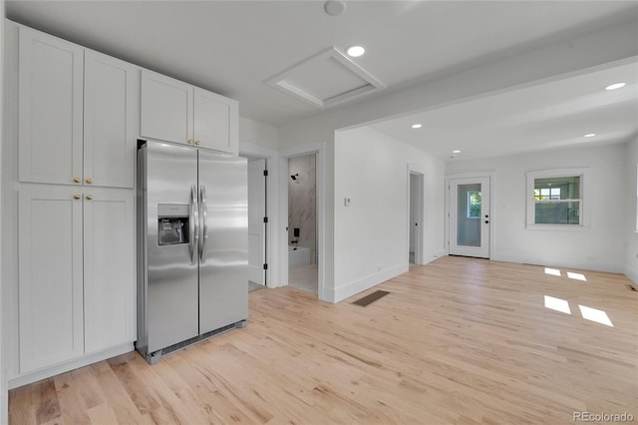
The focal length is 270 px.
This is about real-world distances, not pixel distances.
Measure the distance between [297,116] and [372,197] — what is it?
1699 mm

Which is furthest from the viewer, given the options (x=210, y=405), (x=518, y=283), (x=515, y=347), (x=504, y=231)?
(x=504, y=231)

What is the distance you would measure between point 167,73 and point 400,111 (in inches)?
95.1

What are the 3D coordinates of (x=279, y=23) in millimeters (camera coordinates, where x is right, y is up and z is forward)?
(-282, 1354, 1934)

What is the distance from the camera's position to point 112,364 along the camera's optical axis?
86.3 inches

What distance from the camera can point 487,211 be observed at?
22.1 feet

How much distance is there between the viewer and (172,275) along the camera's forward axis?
7.63 ft

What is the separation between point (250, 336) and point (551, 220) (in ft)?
22.6

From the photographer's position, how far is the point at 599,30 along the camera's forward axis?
1.97 m

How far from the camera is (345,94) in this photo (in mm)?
3143

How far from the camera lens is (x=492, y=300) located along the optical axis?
3723 mm

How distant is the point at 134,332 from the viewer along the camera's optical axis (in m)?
2.33

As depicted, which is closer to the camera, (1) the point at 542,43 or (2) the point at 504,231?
(1) the point at 542,43

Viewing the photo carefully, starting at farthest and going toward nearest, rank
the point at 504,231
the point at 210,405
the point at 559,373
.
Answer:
the point at 504,231
the point at 559,373
the point at 210,405

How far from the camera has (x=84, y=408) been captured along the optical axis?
171 centimetres

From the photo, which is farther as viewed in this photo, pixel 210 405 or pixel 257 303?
pixel 257 303

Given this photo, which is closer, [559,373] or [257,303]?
[559,373]

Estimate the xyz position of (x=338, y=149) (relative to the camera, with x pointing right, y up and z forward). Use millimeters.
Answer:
(264, 859, 3660)

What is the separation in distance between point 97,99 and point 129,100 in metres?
0.22

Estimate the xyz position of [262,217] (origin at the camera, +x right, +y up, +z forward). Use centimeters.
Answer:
(-90, -9, 430)

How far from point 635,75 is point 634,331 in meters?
2.55

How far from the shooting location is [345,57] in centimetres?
233

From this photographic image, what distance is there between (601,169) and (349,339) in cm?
649
